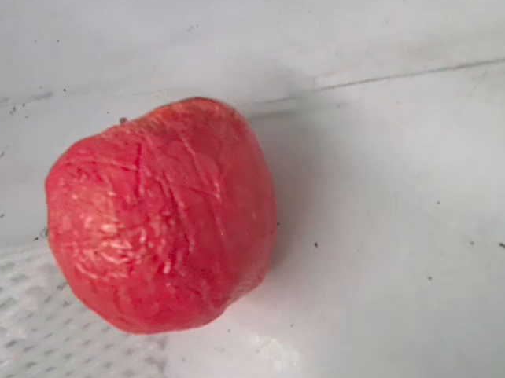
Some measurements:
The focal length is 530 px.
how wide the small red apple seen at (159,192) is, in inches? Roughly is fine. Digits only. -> 2
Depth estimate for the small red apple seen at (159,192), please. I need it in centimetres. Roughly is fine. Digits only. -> 12
